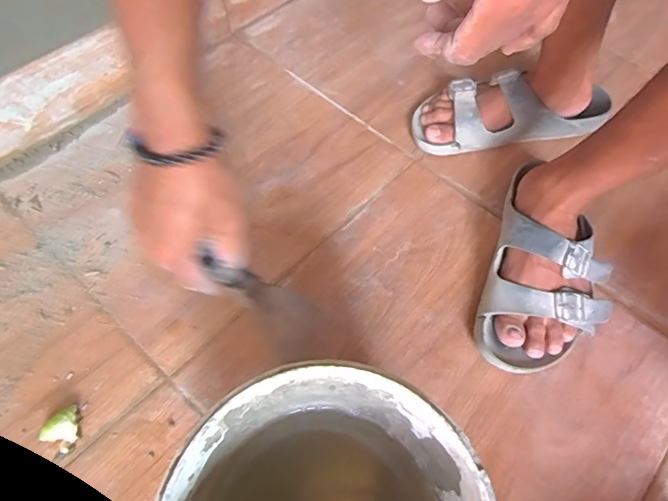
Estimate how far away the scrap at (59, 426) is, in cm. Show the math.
Endpoints: (77, 404), (50, 442)
Physical span ≈ 4.3 cm
Span in the image = √((77 − 50)² + (442 − 404)²) = 47 px
Focal length ≈ 470 px
Depth = focal length × physical span / span in the image = 470 × 4.3 / 47 = 43.0 cm
